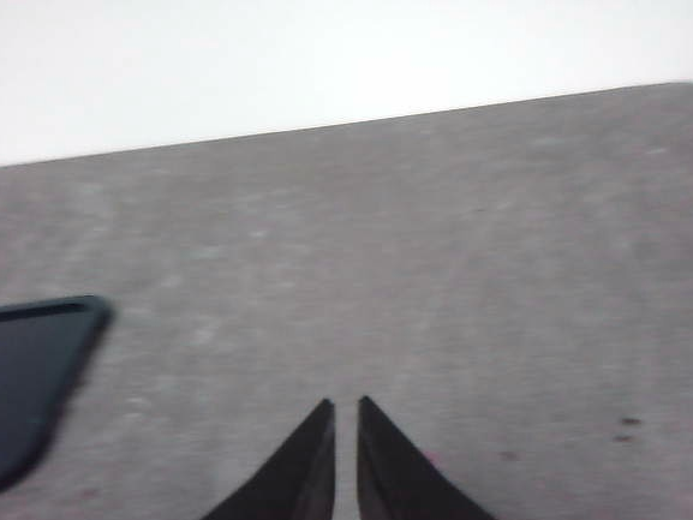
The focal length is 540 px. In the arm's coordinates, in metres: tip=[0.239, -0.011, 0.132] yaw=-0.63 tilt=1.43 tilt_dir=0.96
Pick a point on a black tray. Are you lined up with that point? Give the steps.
Black tray: at (10, 384)
Where the gripper would land, going straight down: below the image
Error right in the image ≈ -0.217 m
Error up in the image ≈ 0.162 m
Image right, in the arm's axes = (cos(yaw), sin(yaw)) = (cos(-0.63), sin(-0.63)) = (0.808, -0.589)
Image up, in the arm's axes = (-sin(yaw), cos(yaw)) = (0.589, 0.808)
Move = error right × image right + error up × image up = -0.217 × (0.808, -0.589) + 0.162 × (0.589, 0.808) = (-0.080, 0.259) m
Target = tip + move = (0.239, -0.011) + (-0.080, 0.259) = (0.159, 0.248) m
Length of the move = √((-0.080)² + 0.259²) = 0.271 m
Lined up (within 0.02 m)? 0.271 ≥ 0.02, so no
